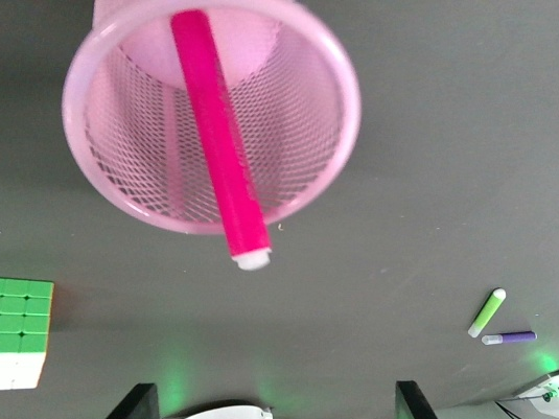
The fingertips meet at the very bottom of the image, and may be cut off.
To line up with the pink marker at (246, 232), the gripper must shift left.
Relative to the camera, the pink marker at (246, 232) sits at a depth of 0.149 m.
